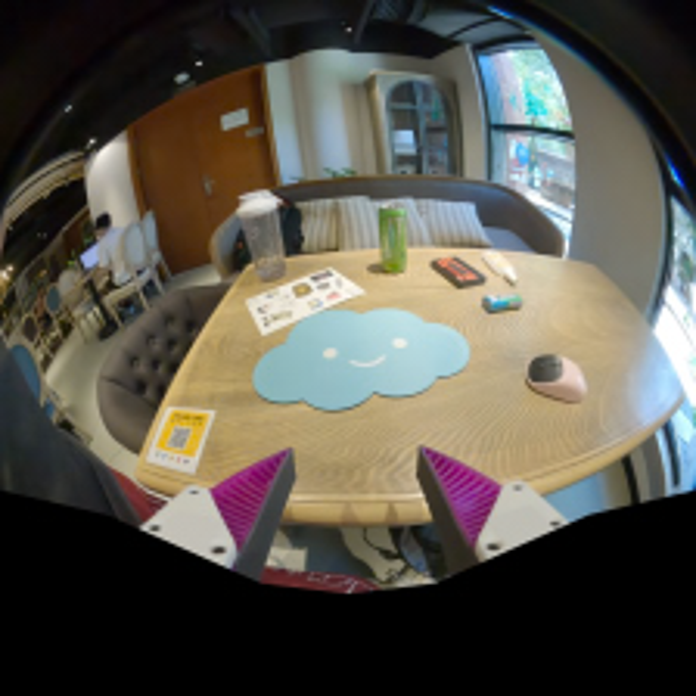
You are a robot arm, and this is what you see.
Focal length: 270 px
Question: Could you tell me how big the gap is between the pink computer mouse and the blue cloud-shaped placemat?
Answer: 9.1 cm

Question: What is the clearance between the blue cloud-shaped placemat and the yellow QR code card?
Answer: 6.7 cm

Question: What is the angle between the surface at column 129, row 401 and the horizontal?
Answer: 65 deg

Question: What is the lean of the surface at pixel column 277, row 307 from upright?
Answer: 88 deg

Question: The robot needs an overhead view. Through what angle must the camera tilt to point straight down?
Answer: 48 deg

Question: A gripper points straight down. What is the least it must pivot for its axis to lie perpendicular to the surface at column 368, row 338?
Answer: 1 deg

